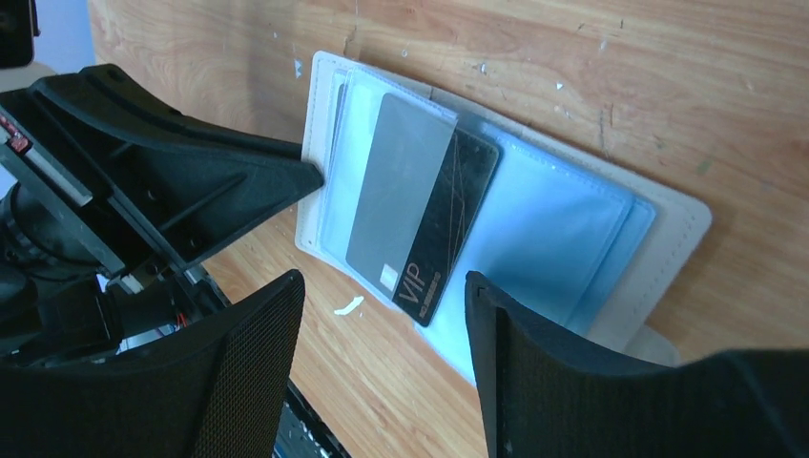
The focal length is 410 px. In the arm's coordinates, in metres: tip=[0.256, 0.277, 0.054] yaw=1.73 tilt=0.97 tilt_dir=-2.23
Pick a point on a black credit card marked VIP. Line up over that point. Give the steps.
Black credit card marked VIP: pixel (425, 224)
Where the gripper would land: (431, 264)
Gap right in the image ≈ -0.002 m
Gap up in the image ≈ 0.017 m
Image right, in the arm's axes = (cos(yaw), sin(yaw)) = (cos(1.73), sin(1.73)) = (-0.159, 0.987)
Image up, in the arm's axes = (-sin(yaw), cos(yaw)) = (-0.987, -0.159)
Move = gap right × image right + gap up × image up = -0.002 × (-0.159, 0.987) + 0.017 × (-0.987, -0.159) = (-0.016, -0.005) m
Goal = tip + move = (0.256, 0.277) + (-0.016, -0.005) = (0.240, 0.272) m
Distance to move = √((-0.016)² + (-0.005)²) = 0.017 m
Already lined up (within 0.02 m)? 0.017 < 0.02, so yes
